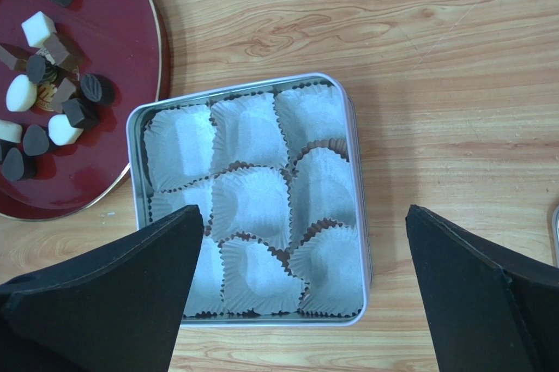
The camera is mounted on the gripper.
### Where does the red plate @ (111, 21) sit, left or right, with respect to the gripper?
left

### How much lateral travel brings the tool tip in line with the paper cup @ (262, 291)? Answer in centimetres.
left: 3.5

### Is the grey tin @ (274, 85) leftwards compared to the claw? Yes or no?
yes

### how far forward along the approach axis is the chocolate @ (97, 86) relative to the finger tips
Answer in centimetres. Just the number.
20.1

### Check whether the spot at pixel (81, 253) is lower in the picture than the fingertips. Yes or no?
yes

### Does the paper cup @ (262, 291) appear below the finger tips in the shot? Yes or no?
yes

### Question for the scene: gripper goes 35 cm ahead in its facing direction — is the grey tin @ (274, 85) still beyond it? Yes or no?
no

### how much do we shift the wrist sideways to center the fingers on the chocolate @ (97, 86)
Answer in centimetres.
left: 20.3

